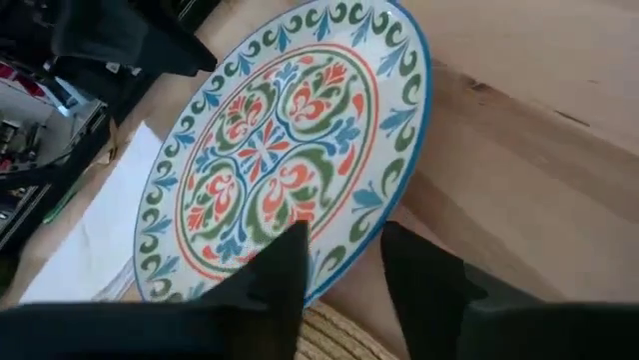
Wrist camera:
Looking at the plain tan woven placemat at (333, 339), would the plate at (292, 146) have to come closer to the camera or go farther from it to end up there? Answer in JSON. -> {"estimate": "closer"}
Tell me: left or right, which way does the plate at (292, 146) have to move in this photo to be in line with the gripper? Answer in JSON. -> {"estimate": "right"}
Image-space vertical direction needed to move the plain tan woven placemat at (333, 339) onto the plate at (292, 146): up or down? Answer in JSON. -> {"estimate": "up"}
